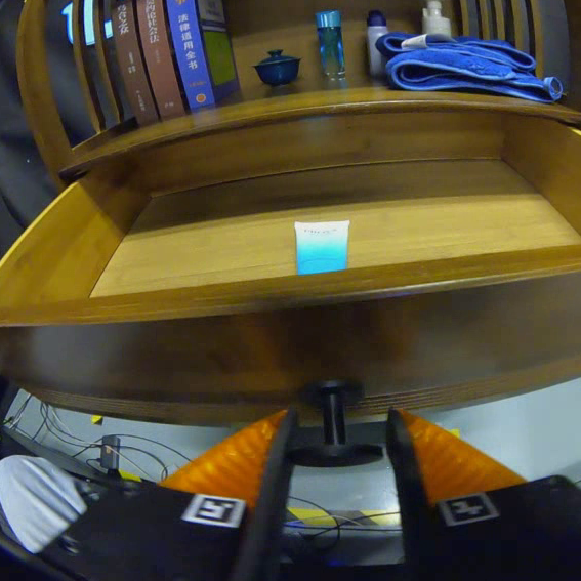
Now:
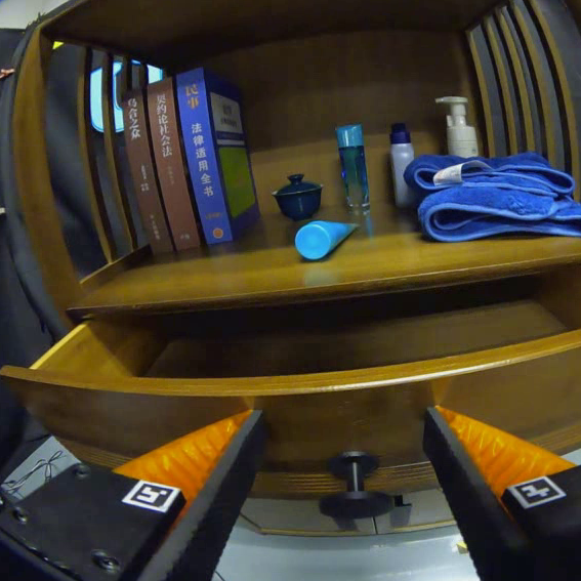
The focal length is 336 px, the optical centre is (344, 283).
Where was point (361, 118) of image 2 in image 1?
[340, 7]
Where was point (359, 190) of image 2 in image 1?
[335, 61]
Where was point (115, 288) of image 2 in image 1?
[103, 147]
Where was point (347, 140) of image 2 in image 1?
[326, 22]
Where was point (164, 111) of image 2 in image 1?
[152, 9]
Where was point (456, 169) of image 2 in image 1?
[422, 38]
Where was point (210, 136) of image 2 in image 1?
[196, 23]
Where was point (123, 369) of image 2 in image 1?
[110, 224]
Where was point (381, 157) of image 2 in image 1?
[358, 38]
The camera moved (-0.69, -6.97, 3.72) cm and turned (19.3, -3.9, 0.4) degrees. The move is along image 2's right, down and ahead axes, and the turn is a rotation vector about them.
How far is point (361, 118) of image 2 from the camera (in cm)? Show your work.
In image 1: (340, 7)
Lens distortion: too large to triangulate
Depth ≈ 48.0 cm
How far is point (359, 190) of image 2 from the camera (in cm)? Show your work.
In image 1: (335, 61)
Lens distortion: too large to triangulate
Depth ≈ 44.9 cm
